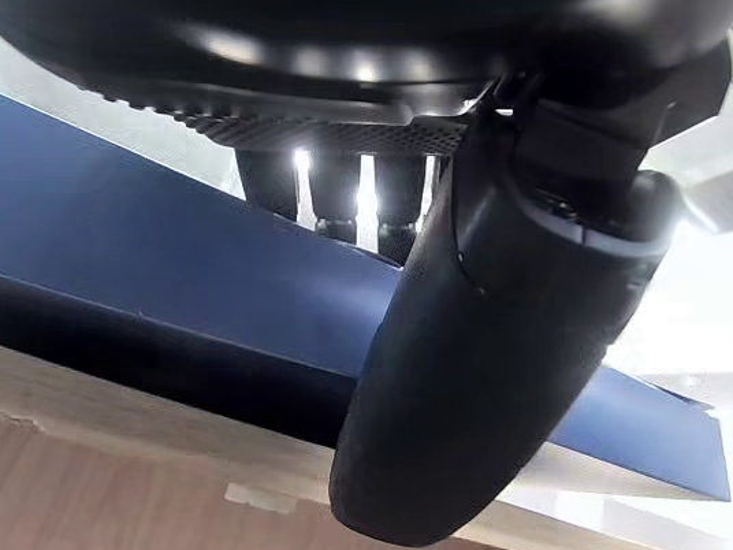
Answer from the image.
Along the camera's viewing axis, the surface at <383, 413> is 63 millimeters out.
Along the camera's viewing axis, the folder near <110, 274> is 76 millimeters out.
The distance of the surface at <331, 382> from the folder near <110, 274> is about 44 millimeters.
